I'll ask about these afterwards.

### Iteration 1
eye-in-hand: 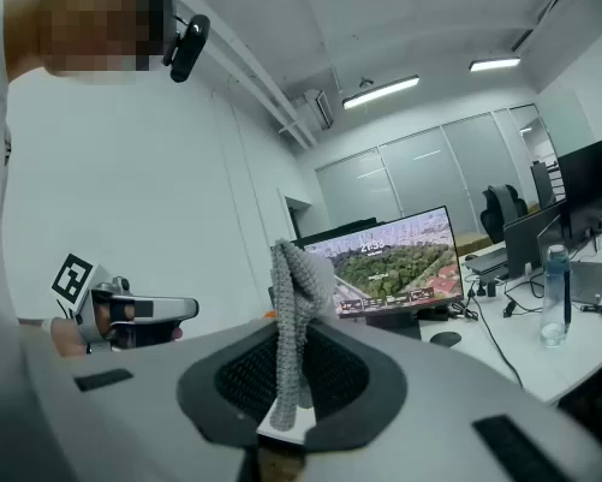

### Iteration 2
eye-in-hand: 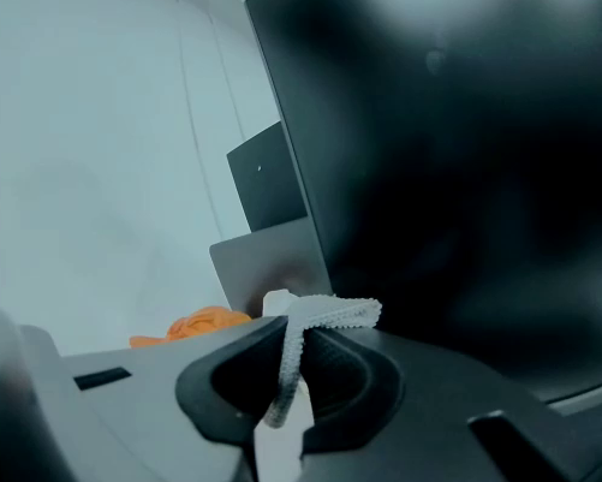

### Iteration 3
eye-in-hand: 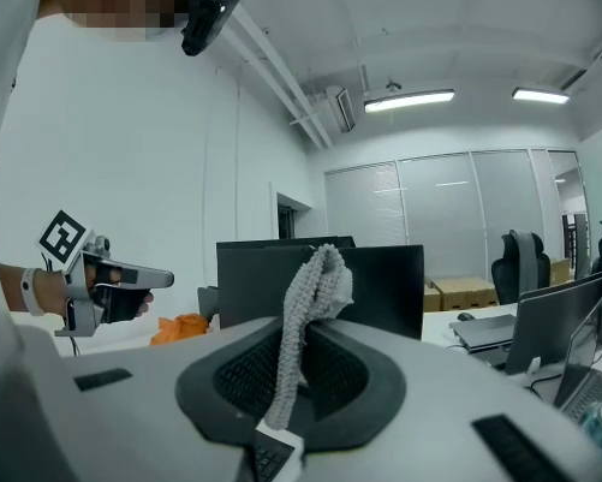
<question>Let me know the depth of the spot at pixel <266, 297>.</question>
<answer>0.43 m.</answer>
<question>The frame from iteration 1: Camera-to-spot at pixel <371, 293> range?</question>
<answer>0.64 m.</answer>
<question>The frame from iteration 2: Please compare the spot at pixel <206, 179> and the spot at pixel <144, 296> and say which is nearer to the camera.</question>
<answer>The spot at pixel <144, 296>.</answer>
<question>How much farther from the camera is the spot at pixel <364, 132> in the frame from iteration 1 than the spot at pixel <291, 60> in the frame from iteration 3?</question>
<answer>1.05 m.</answer>
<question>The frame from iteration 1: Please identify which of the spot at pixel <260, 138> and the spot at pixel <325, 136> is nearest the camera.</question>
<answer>The spot at pixel <260, 138>.</answer>
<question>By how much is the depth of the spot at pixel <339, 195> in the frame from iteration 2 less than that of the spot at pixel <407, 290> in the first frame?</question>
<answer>0.50 m.</answer>
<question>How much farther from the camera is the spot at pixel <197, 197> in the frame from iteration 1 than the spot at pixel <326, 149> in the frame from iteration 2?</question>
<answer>0.92 m.</answer>
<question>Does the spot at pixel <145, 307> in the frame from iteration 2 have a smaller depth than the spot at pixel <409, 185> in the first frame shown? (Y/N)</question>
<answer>Y.</answer>
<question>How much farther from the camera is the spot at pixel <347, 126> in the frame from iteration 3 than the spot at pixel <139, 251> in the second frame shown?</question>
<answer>2.19 m.</answer>
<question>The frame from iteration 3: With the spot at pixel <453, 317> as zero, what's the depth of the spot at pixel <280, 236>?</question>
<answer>1.95 m.</answer>
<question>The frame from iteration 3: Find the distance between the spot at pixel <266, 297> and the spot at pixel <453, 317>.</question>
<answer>1.01 m.</answer>
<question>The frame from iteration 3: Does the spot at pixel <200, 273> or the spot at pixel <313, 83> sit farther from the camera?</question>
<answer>The spot at pixel <313, 83>.</answer>
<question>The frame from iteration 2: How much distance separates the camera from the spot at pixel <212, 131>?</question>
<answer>0.72 m.</answer>
